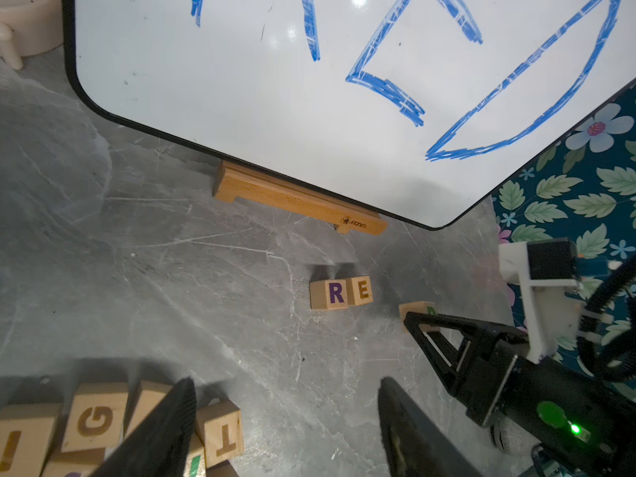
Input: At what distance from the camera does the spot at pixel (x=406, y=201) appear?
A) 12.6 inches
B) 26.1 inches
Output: A
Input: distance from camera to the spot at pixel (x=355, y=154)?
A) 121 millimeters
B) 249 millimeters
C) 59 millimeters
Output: B
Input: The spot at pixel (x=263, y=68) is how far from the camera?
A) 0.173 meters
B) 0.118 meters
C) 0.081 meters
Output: A
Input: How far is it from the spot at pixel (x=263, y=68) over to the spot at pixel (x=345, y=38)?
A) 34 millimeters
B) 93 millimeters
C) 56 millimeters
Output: C
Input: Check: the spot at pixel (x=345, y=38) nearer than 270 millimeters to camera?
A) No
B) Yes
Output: B
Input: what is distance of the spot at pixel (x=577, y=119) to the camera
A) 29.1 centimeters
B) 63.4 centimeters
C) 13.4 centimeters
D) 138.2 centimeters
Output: A
